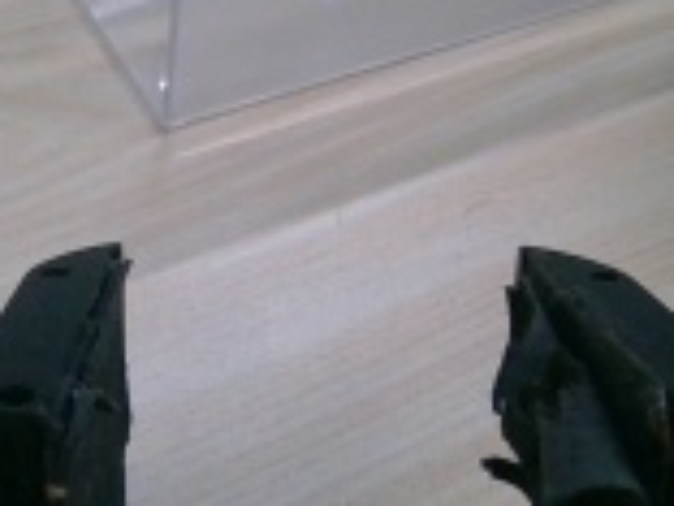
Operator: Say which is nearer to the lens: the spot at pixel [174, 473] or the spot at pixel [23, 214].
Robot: spot at pixel [174, 473]
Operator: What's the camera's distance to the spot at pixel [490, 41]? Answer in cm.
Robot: 24.7
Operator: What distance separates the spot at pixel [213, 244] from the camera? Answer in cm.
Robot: 19.0
